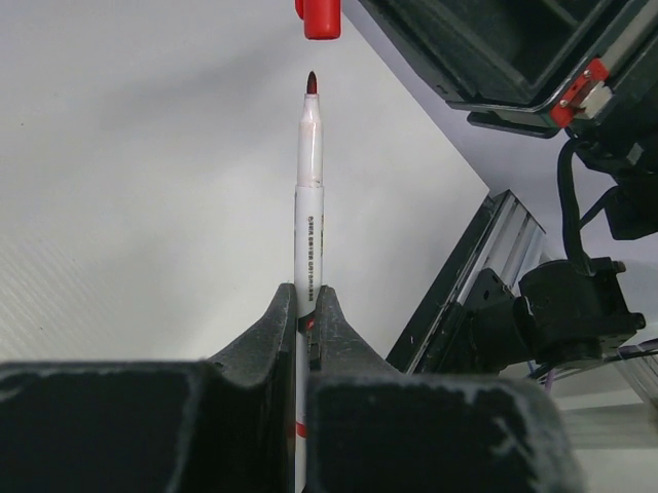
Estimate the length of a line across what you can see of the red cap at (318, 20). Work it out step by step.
True size ≈ 1.1 cm
Opposite edges: (302, 20), (340, 20)
Size in pixels = 340 − 302 = 38 px
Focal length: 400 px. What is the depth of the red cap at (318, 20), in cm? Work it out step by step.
Depth = focal length × true size / size in pixels = 400 × 1.1 / 38 = 11.6 cm
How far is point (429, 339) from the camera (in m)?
0.41
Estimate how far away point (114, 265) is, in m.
0.27
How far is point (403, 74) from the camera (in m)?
0.60
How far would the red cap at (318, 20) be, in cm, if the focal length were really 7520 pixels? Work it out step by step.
Depth = focal length × true size / size in pixels = 7520 × 1.1 / 38 = 217.7 cm
